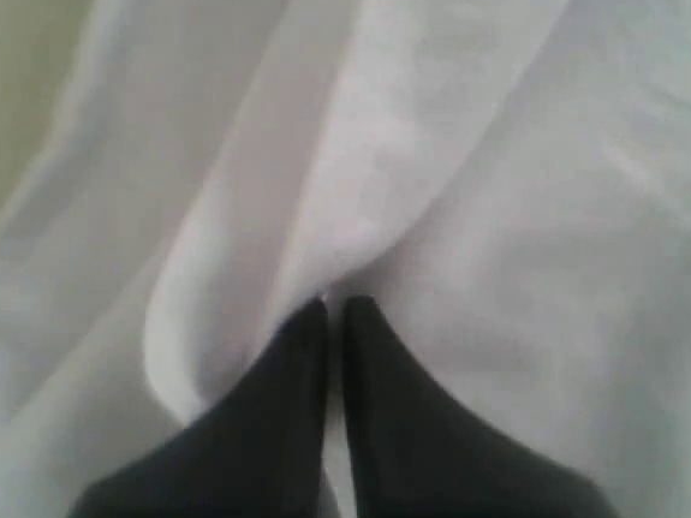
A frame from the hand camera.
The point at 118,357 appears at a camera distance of 134 millimeters.
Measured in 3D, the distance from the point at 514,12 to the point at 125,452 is 128 millimeters.
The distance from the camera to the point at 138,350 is 134 millimeters.
